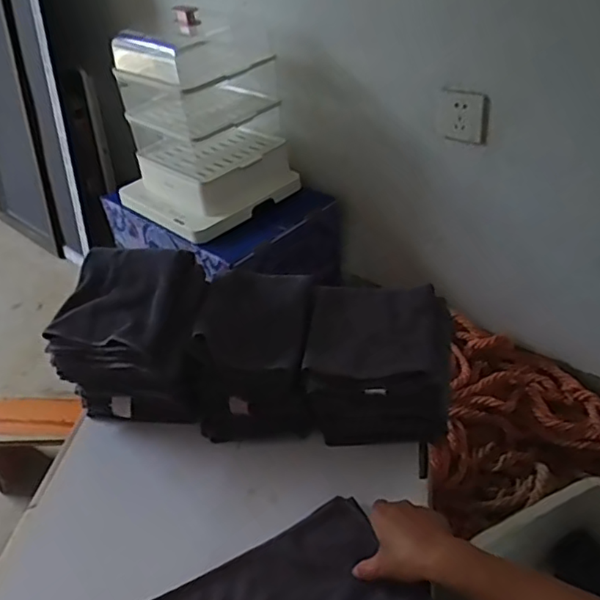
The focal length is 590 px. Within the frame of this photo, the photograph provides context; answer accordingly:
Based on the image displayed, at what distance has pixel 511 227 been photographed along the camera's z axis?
1.306 m

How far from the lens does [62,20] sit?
6.237 ft

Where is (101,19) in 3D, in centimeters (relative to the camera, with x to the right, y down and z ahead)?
(-62.7, -88.5, 186.6)

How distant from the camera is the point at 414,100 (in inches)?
50.21

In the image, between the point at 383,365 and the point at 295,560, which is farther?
the point at 383,365

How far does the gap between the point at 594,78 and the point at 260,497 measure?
0.789 metres

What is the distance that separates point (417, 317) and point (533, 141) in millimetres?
562

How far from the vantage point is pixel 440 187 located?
52.85 inches

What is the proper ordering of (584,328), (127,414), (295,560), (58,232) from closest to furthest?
(295,560), (127,414), (584,328), (58,232)

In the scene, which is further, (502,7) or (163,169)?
(163,169)

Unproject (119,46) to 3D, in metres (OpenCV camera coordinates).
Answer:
(-0.385, -0.539, 1.257)

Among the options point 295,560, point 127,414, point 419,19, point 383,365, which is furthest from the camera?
point 419,19

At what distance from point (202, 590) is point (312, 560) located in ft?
0.408

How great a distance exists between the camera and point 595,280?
123.8 cm

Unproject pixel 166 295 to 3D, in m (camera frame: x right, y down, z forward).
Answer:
(-0.172, -0.005, 0.752)

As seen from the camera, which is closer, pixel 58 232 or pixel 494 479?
pixel 494 479

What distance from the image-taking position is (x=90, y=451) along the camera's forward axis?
0.784 m

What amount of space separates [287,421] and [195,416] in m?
0.132

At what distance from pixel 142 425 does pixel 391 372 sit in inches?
14.15

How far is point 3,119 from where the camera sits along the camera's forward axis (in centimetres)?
205.3

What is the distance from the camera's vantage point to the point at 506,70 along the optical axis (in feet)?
3.491

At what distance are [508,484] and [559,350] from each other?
0.518 m

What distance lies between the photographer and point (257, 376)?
74.3 centimetres
